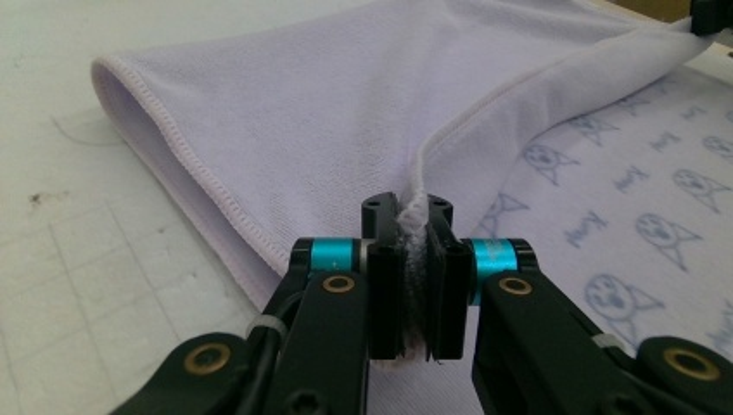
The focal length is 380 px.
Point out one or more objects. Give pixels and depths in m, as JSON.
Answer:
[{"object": "hem", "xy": [412, 215], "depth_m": 0.095}]

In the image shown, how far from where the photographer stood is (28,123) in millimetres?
174

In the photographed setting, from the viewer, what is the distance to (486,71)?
24.6 centimetres

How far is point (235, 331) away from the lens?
12.0cm

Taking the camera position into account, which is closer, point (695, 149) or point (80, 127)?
point (80, 127)

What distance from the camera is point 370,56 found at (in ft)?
0.80

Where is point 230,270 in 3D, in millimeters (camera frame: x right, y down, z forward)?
(-45, 21, 123)

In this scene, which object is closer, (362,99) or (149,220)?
(149,220)

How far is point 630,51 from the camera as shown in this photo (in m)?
0.24

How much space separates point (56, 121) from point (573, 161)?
0.26 meters

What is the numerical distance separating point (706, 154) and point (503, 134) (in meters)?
0.14

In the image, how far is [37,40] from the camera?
222 millimetres

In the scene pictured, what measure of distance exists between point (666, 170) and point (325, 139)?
0.19 metres

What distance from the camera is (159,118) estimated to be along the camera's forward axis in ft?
0.54

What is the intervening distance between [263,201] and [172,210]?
0.04m

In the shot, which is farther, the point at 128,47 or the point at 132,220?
the point at 128,47

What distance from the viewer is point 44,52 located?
215 mm

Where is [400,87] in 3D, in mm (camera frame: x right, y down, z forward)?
(19, -70, 219)
